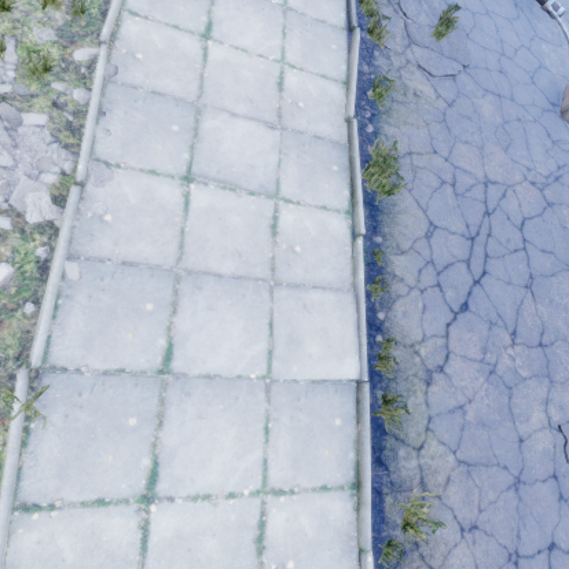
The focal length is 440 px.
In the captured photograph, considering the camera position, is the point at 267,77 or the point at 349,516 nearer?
the point at 349,516

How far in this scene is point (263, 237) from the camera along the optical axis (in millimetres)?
4878

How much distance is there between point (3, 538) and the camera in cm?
344

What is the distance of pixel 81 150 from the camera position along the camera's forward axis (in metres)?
4.22

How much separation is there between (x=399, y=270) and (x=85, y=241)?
355 centimetres

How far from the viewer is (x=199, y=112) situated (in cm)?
494

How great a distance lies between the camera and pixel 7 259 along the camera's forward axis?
3.93 metres

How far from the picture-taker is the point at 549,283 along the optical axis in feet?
21.2

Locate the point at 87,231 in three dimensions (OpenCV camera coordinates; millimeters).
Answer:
(-1846, -526, 4214)

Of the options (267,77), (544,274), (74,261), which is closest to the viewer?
(74,261)

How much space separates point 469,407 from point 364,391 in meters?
1.55

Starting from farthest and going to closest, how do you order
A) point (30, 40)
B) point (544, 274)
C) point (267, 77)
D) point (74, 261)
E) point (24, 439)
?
point (544, 274) → point (267, 77) → point (30, 40) → point (74, 261) → point (24, 439)

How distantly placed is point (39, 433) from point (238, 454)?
166cm

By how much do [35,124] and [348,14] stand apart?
4.66 meters

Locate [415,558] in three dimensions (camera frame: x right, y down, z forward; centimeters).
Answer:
(134, 272, 470)

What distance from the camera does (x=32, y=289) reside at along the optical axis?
13.0 feet

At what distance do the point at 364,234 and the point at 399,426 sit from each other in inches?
86.4

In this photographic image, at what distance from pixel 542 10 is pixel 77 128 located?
31.6ft

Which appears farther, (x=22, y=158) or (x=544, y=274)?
(x=544, y=274)

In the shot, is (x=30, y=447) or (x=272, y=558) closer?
(x=30, y=447)

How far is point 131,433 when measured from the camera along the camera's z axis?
4.00 m

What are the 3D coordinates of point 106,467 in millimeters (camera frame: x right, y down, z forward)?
(-1445, 1470, 3884)

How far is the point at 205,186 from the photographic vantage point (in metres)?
4.76
